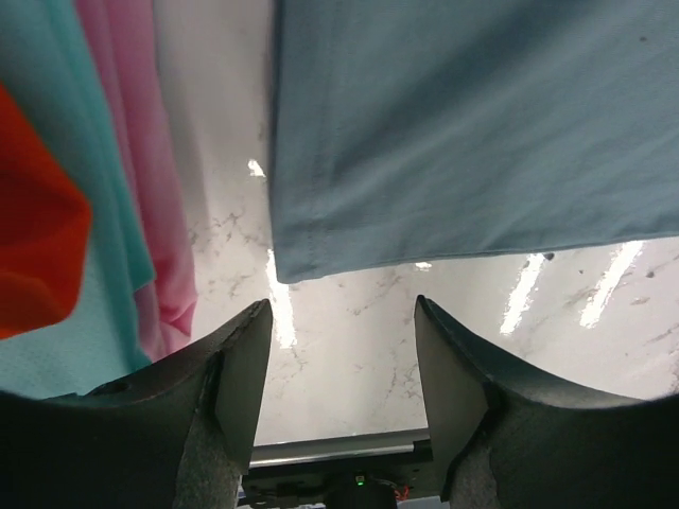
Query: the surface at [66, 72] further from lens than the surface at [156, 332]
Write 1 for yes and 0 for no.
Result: 0
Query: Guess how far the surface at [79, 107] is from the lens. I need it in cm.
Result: 8.7
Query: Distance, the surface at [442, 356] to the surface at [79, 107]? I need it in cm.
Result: 10.2
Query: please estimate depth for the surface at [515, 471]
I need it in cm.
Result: 6.2
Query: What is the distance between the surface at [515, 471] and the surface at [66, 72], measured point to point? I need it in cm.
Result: 11.1
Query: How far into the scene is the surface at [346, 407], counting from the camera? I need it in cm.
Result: 29.9
